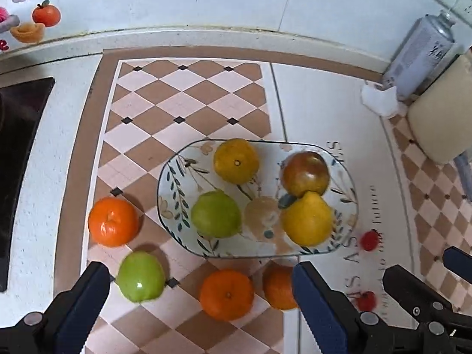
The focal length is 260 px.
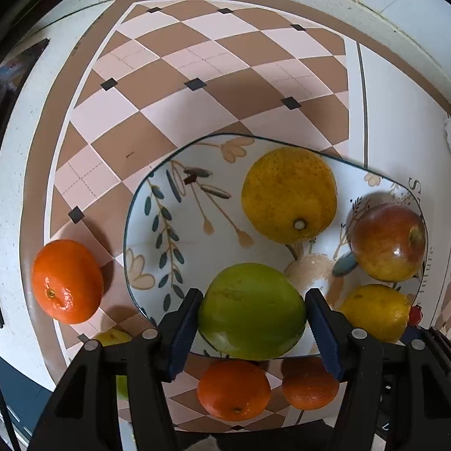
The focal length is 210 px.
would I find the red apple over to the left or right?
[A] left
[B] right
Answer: B
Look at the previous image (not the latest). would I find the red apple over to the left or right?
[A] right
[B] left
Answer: B
